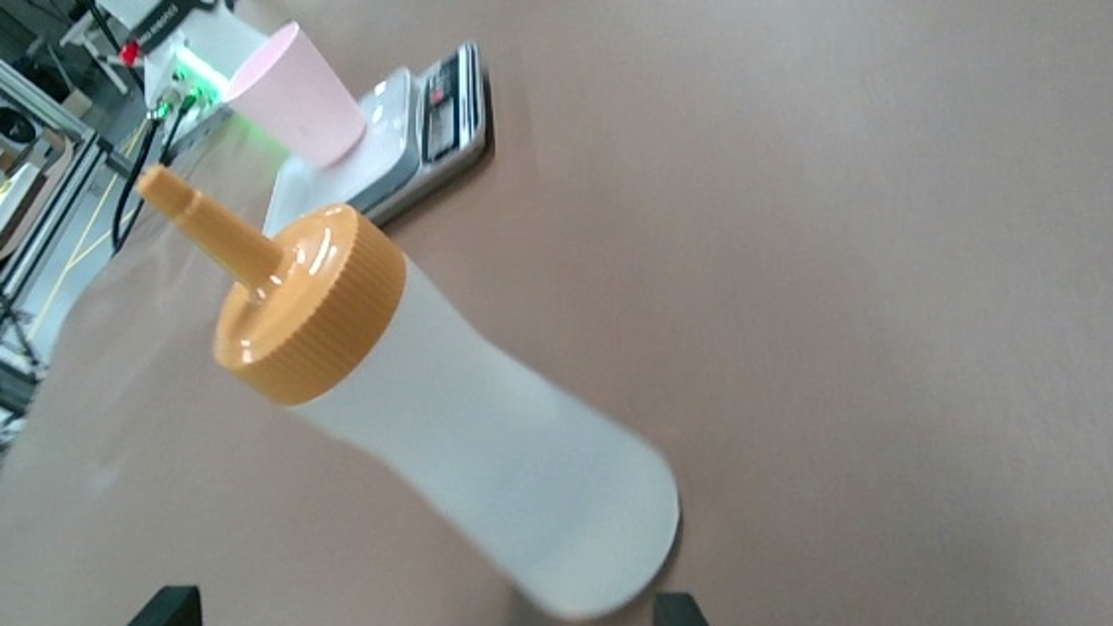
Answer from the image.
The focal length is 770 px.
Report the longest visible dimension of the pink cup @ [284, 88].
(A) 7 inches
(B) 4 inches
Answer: B
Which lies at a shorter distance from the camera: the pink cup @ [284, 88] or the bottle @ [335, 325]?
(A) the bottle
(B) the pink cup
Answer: A
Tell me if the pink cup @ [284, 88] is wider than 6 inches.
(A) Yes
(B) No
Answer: B
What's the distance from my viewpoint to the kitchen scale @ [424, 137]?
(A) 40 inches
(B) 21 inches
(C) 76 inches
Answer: B
